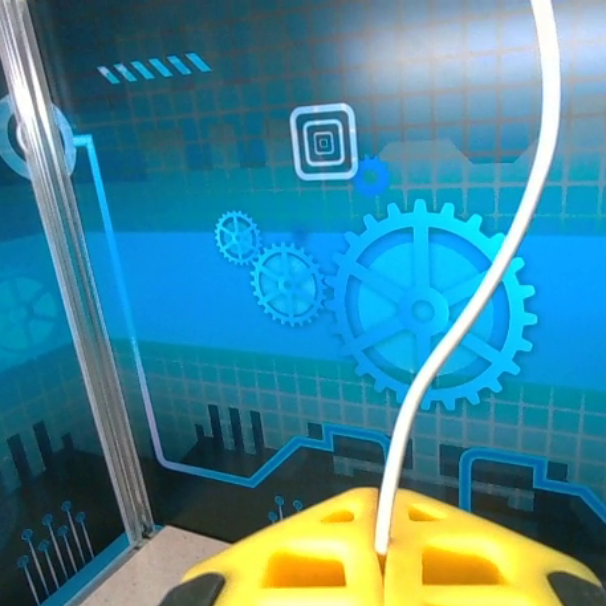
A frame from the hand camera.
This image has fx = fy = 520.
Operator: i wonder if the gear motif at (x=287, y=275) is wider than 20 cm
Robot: no
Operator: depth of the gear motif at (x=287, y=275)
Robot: 0.752 m
